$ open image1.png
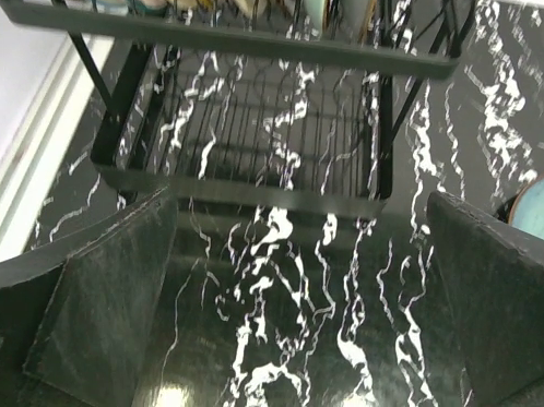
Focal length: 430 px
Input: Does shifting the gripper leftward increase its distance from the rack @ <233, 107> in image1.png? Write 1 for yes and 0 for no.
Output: 0
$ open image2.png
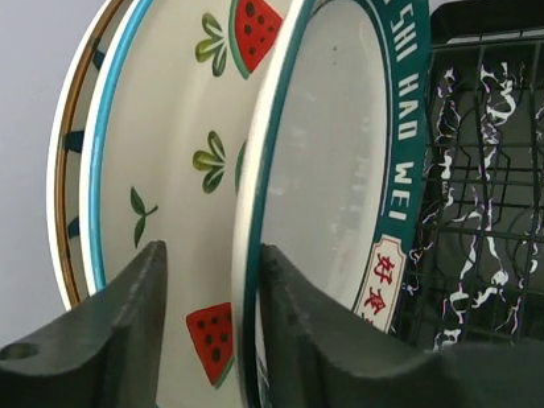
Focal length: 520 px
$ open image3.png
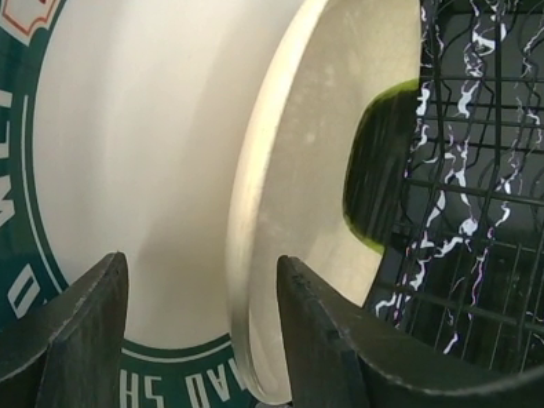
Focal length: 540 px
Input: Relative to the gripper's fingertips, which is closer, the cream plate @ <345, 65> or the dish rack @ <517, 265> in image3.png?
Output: cream plate
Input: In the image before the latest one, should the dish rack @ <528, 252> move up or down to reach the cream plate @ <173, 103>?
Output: up
